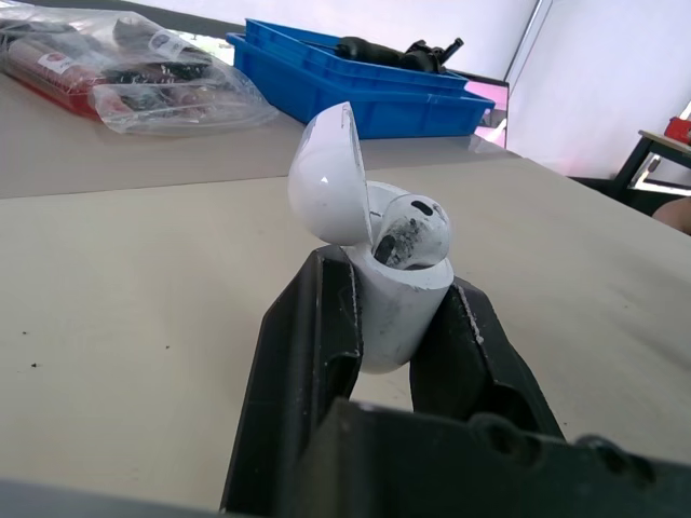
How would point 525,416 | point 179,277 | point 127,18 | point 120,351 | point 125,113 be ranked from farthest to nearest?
1. point 127,18
2. point 125,113
3. point 179,277
4. point 120,351
5. point 525,416

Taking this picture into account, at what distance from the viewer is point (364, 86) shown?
0.47m

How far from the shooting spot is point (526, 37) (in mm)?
1321

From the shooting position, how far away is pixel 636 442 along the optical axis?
0.682ft

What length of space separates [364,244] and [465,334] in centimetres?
2.3

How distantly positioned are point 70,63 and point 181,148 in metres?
0.12

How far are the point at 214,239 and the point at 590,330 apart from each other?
25.4 cm

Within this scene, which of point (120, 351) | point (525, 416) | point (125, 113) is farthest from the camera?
point (125, 113)

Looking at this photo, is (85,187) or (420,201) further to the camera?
(85,187)

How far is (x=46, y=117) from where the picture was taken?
341 millimetres

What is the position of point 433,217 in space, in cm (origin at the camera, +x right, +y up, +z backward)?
(1.5, 0.7, -7.5)

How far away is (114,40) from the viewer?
400 millimetres

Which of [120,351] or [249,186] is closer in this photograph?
[120,351]

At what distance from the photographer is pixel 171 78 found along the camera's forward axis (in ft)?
1.27

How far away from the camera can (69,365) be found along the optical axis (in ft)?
0.53

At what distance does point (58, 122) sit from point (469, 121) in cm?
56.8

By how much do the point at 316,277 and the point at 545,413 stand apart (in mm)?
40

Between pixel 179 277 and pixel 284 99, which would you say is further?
pixel 284 99

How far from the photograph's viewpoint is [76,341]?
171mm

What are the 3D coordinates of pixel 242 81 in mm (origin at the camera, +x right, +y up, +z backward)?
(-105, 181, -433)

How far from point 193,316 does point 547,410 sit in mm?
170

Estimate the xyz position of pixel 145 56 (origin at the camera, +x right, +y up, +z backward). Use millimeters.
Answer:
(-182, 184, -385)

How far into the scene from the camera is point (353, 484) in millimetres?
41
